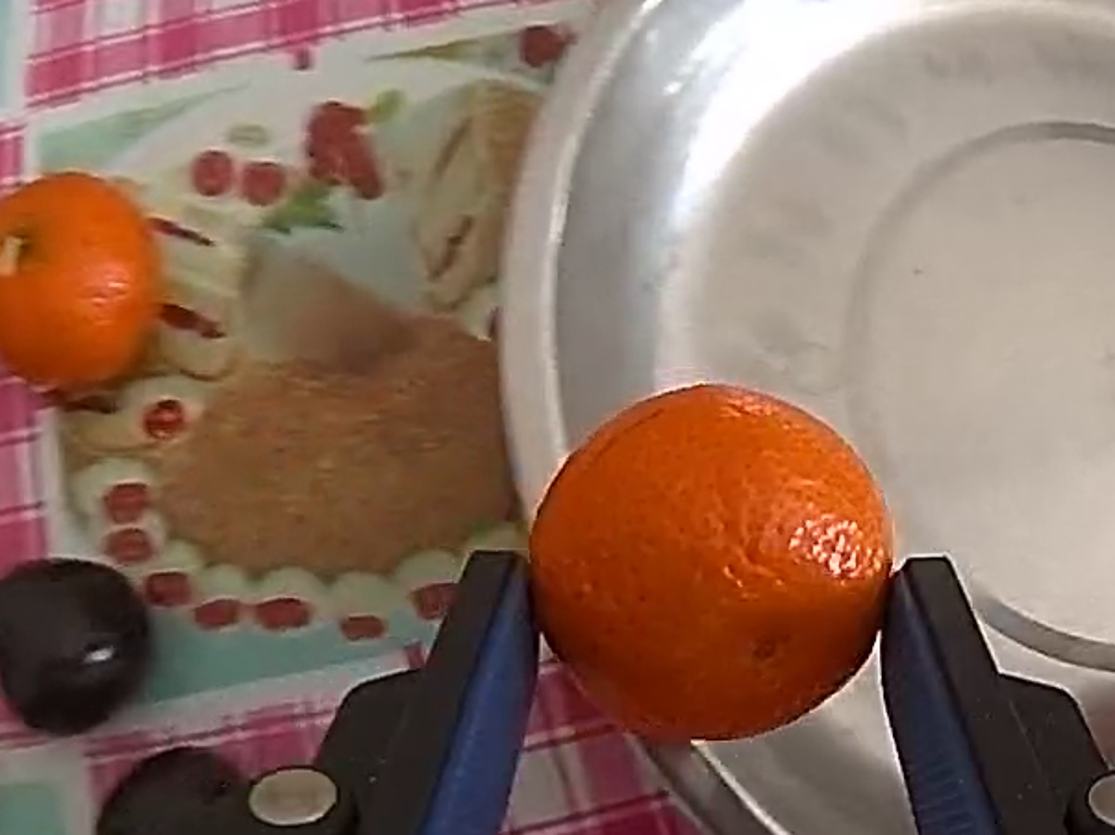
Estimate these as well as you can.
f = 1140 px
Input: Were the bright orange fruit seen at [710, 560] swapped with the dark purple fruit seen at [67, 643], would the bright orange fruit seen at [710, 560] move toward the left side of the frame?
Output: Yes.
Input: Imagine showing someone this image flipped left-to-right; which object would they see farther right, the dark purple fruit seen at [67, 643] or the bright orange fruit seen at [710, 560]?
Output: The dark purple fruit.
